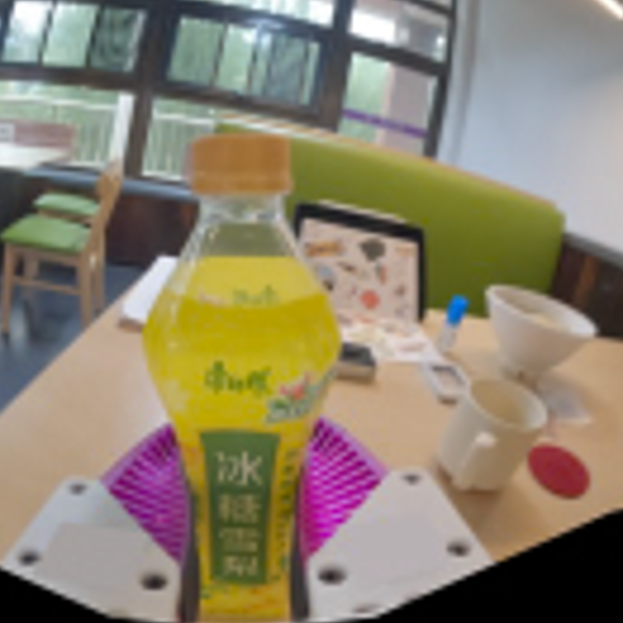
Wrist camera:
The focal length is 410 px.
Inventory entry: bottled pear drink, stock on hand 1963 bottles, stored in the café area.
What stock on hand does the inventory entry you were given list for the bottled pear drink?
The entry lists 1963 bottles on hand.

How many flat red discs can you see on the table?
I can see one flat red disc on the table.

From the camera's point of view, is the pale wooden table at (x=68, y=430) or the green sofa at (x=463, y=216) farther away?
green sofa

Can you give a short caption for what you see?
A bottle of yellow drink in front of a wooden table with a white mug, a laptop and a green bench behind it.

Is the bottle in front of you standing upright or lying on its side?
Standing upright

